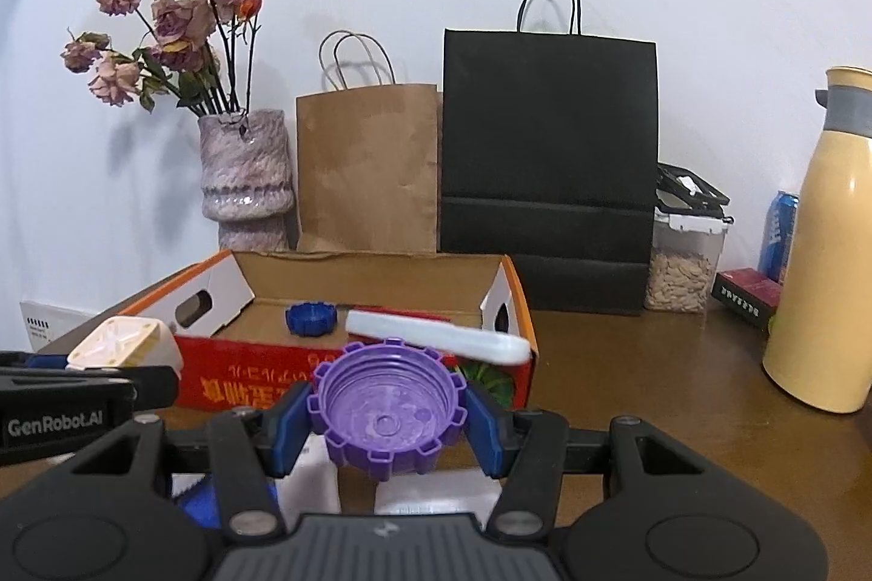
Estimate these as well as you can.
Q1. the purple notched cap seen at (385, 408) how wide
Roughly is fine.
A1. 0.05 m

Q2. How far from the camera would you say the purple notched cap seen at (385, 408) is?
A. 0.10 m B. 0.14 m
A2. B.

